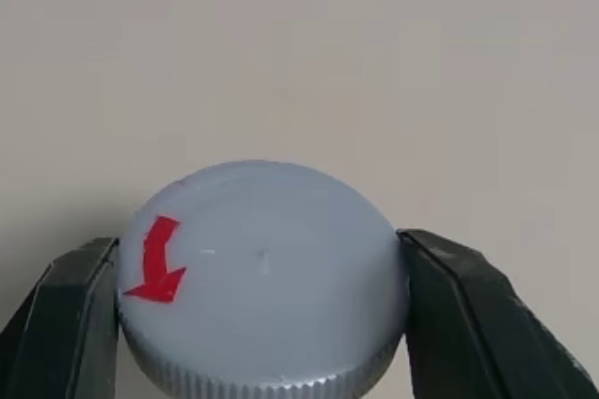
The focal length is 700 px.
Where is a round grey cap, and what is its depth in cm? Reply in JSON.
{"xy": [263, 281], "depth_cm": 11.3}
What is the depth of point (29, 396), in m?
0.081
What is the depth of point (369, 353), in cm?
10.6
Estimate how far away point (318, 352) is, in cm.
10.6
